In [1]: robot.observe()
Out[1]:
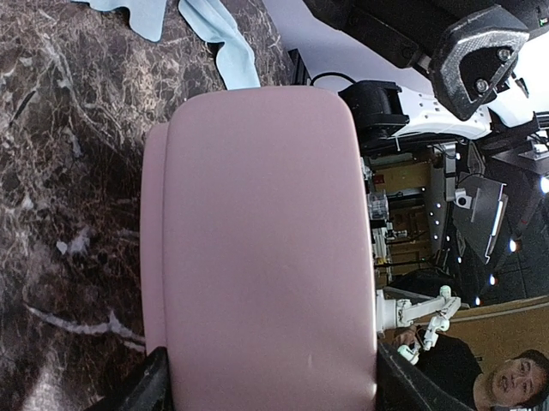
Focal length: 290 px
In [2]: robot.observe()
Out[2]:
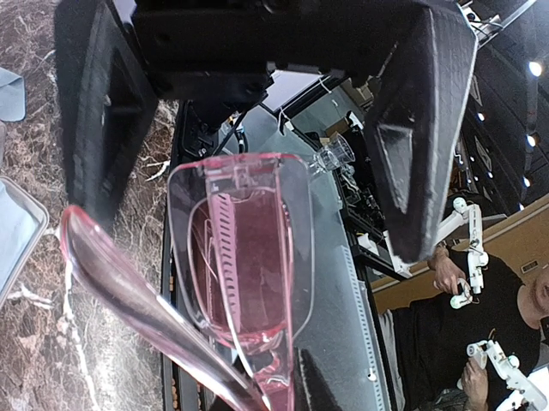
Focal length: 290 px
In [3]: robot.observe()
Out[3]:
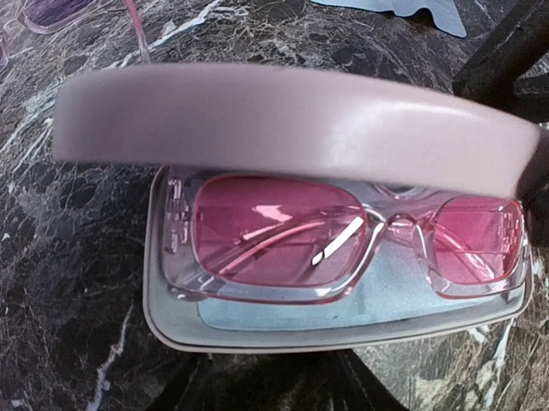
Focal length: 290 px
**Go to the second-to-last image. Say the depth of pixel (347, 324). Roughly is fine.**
It's 54cm away.

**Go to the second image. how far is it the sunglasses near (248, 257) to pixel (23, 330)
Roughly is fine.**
About 22cm apart.

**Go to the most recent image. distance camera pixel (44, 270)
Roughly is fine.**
That's 10cm.

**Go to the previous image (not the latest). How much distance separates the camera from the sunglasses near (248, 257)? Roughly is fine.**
That's 8cm.

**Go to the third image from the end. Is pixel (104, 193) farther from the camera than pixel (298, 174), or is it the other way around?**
That would be pixel (104, 193).

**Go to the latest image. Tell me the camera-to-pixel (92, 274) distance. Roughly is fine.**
10cm, roughly.

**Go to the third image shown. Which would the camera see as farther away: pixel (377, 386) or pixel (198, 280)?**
Pixel (198, 280) is the more distant one.

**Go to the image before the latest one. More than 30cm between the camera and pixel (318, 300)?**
Yes

